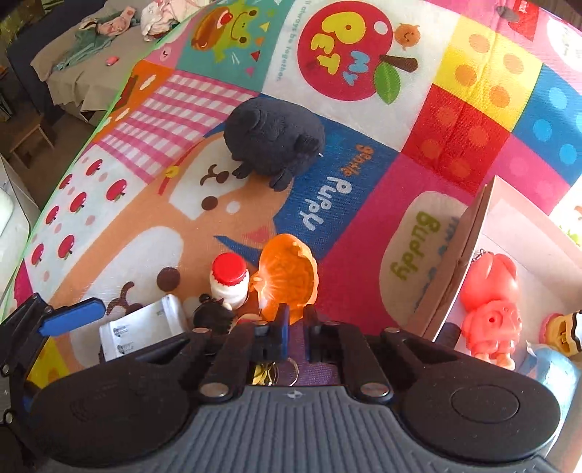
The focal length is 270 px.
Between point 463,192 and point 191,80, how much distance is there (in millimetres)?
416

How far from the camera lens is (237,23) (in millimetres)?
291

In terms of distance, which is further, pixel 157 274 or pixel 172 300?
pixel 157 274

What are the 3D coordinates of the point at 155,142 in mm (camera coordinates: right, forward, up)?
(-175, 293, 129)

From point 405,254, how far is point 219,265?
14.8 cm

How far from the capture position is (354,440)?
4.2 centimetres

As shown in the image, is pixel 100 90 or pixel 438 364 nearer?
pixel 438 364

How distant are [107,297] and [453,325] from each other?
11.23 inches

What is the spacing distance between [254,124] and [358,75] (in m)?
0.15

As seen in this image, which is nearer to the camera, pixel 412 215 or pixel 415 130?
pixel 412 215

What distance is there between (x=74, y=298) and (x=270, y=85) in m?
0.34

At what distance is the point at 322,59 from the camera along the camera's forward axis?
0.27 meters

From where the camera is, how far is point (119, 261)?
0.22 meters

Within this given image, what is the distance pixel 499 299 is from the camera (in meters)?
0.14

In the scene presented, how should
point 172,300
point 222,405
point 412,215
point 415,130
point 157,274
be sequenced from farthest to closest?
point 415,130 → point 412,215 → point 157,274 → point 172,300 → point 222,405

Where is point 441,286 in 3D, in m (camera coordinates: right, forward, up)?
(0.095, 0.156, -0.027)

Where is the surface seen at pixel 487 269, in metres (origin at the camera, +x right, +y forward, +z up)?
(0.139, 0.159, -0.018)

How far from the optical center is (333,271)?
20.9cm

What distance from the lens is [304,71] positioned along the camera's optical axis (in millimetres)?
285

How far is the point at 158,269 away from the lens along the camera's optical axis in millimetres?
212

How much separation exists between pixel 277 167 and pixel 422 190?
0.14m

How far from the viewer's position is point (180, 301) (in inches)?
7.85

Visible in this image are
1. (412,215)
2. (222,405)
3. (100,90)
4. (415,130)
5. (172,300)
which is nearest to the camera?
(222,405)
